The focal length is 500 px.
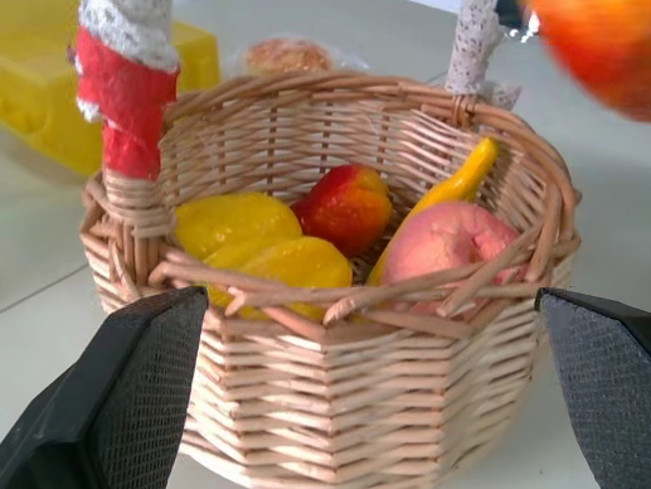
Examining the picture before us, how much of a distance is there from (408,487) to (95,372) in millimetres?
150

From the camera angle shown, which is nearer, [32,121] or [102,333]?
[102,333]

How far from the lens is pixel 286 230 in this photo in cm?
25.9

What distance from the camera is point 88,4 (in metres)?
0.114

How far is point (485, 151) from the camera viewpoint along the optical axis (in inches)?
9.50

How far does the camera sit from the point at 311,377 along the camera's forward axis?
0.468 ft

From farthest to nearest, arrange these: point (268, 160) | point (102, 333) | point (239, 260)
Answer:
point (268, 160)
point (239, 260)
point (102, 333)

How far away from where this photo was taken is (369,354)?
141 mm

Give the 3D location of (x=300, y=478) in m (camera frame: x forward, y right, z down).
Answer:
(0.175, -0.009, 0.084)

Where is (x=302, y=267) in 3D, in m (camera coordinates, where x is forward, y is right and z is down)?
(0.225, -0.010, 0.011)

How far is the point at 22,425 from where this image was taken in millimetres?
59

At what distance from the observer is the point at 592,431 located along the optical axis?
0.082 metres

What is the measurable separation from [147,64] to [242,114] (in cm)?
15.8

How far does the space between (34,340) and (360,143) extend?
20.7 centimetres

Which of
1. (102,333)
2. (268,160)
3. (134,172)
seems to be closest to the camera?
(102,333)

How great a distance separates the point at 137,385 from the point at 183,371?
0.066 ft

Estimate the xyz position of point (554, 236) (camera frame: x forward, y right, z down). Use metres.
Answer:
(0.161, 0.074, -0.003)

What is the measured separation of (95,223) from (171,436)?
0.105m

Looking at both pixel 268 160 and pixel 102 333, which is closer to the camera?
pixel 102 333

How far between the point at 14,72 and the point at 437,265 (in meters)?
0.310

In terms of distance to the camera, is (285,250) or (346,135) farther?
(346,135)

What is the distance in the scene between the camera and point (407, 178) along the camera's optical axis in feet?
0.968

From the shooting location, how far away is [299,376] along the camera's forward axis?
14.4cm
